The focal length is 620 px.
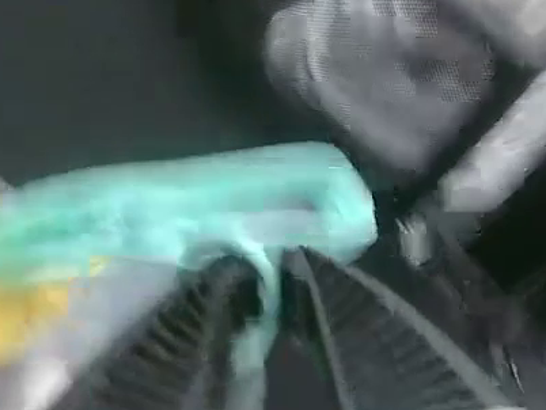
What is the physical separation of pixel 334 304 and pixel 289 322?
0.058 feet

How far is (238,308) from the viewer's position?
12.1cm

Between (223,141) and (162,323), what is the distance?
0.40m

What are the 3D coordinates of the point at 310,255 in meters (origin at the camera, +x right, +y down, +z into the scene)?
(0.008, 0.011, 0.130)

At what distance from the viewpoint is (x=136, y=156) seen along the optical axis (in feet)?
1.48

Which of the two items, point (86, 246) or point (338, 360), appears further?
point (86, 246)

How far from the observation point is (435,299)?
1.692 ft

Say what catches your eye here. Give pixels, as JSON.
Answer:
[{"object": "mint pull cord", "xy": [269, 297]}]

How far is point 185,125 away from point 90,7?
0.437 ft

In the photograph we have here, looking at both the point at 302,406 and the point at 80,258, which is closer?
the point at 80,258

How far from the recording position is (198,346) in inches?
4.02

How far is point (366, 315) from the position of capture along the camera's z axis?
10.9 cm

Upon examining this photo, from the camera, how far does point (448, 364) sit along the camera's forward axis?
95mm

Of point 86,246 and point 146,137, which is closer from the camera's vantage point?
point 86,246

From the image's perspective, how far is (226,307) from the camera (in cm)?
11.5

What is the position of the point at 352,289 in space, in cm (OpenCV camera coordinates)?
(1.5, 1.6, 11.7)

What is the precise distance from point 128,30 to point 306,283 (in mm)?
454

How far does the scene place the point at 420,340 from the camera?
0.332 ft
